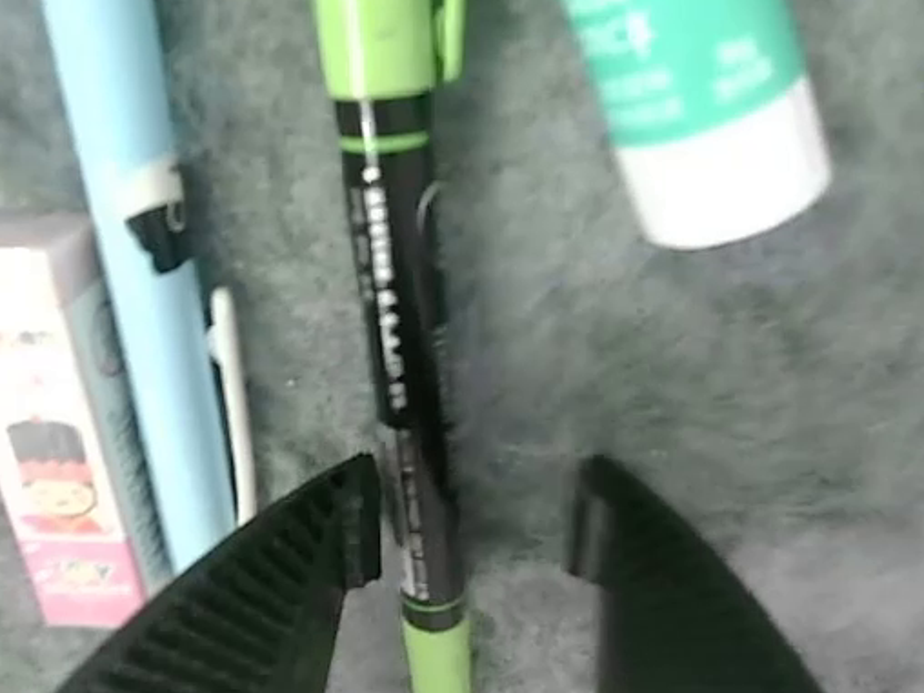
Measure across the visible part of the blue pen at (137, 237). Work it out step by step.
Real size ≈ 1.0 cm
Edge pixels: (99, 246), (184, 228)
Size in the image = √((184 − 99)² + (246 − 228)²) = 87 px
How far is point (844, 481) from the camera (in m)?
0.11
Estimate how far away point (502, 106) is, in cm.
9.5
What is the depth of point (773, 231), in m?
0.10
